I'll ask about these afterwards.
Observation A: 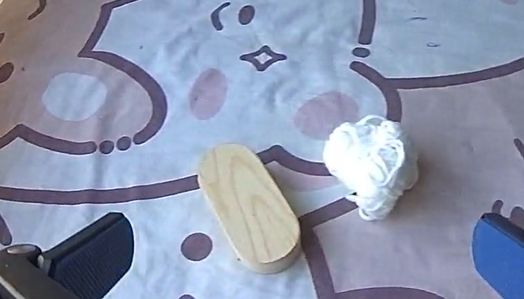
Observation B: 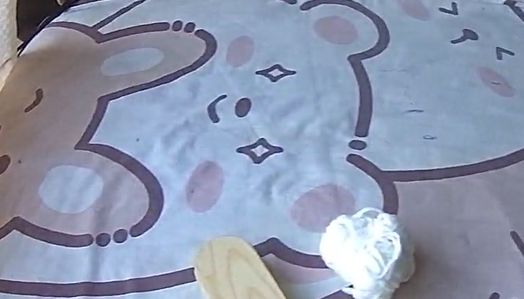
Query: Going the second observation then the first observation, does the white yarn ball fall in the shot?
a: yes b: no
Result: b: no
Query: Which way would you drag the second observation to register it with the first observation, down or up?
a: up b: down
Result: a: up
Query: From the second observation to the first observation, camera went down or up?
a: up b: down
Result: b: down
